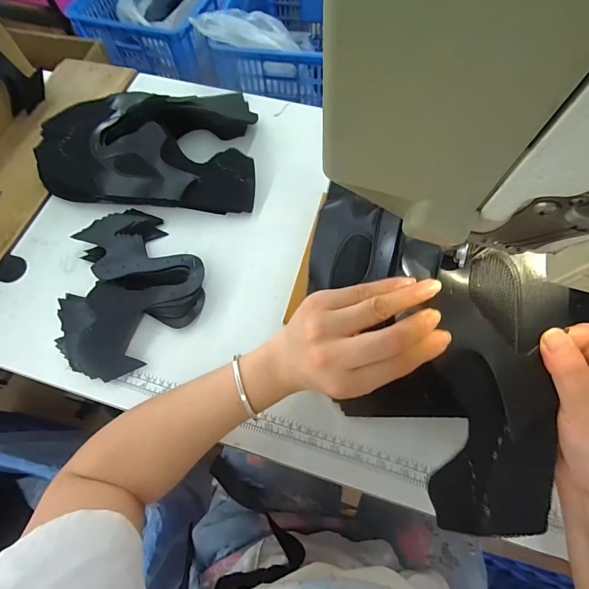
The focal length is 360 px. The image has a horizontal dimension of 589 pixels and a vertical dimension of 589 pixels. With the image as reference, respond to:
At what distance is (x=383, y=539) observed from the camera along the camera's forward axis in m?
0.530

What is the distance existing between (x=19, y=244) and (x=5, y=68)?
0.293 m

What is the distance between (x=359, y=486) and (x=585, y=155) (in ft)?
1.231

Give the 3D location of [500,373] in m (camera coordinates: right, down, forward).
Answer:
(0.146, 0.056, 0.252)

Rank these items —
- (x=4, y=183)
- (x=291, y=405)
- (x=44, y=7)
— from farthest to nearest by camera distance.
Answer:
(x=44, y=7), (x=4, y=183), (x=291, y=405)

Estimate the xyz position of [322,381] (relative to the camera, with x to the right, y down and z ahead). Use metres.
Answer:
(0.019, 0.059, 0.242)

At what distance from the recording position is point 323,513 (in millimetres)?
564

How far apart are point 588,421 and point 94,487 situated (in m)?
0.379

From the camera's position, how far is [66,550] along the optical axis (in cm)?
23.2

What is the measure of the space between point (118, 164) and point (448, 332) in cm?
48.4

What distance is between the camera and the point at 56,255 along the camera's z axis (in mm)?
497

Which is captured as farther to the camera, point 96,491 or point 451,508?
point 96,491

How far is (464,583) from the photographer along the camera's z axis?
483 mm

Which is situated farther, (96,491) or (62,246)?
(62,246)

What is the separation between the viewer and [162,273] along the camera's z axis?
451 mm

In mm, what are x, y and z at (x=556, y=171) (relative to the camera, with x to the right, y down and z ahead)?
(79, -37, 108)

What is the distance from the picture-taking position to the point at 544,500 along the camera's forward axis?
0.255m

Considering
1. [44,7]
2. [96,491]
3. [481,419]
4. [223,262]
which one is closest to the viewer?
[481,419]

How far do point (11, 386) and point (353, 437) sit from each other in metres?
1.382

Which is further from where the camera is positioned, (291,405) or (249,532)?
(249,532)

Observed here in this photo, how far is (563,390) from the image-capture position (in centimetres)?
24.0

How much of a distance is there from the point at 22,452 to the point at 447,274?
0.737m

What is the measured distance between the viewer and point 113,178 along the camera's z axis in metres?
0.504
